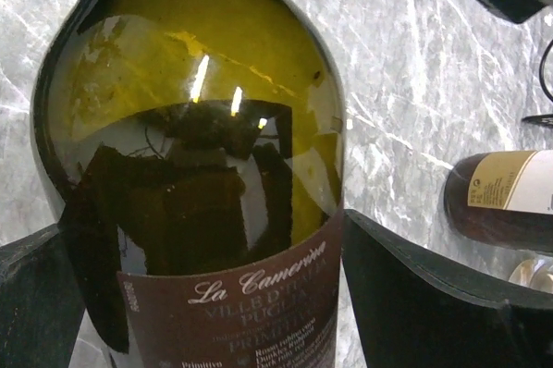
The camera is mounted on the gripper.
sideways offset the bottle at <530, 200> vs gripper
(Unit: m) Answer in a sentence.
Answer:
Centering the tool tip on the bottle at <530, 200> calls for a sideways translation of 0.201 metres to the right.
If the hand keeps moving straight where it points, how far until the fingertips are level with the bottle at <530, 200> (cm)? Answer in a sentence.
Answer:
Depth-wise, along the approach, the bottle at <530, 200> lies in front of the fingers by 7.2 centimetres.
